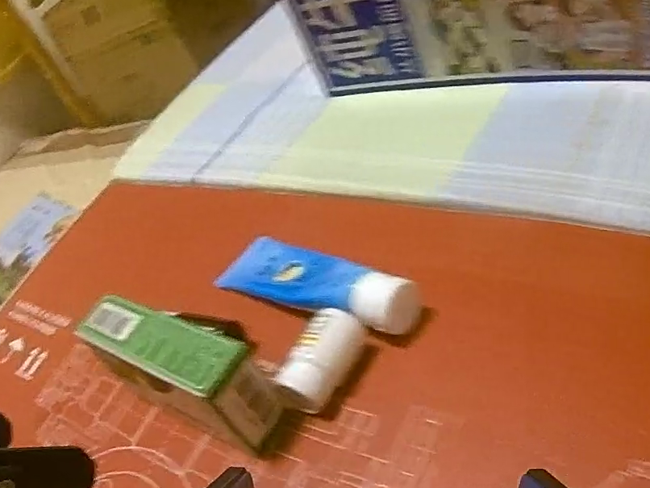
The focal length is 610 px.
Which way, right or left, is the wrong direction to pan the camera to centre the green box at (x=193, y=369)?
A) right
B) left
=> A)
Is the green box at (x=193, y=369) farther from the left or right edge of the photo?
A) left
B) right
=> B)
